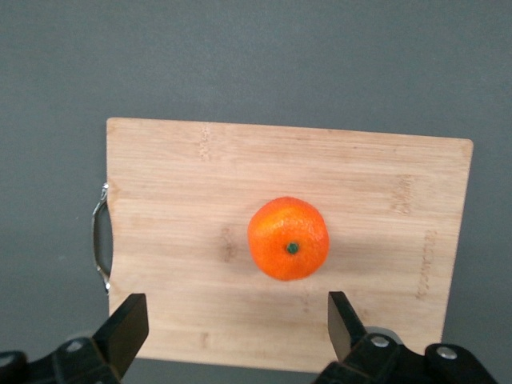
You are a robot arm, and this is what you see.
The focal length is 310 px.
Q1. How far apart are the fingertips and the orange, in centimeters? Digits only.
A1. 8.5

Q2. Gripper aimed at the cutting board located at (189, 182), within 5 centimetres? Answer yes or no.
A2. No

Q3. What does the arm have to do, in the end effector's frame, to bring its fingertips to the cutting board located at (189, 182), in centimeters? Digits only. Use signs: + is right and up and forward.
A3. -5.4, 6.4, 12.9

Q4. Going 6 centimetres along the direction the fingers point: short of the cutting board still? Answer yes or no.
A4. Yes

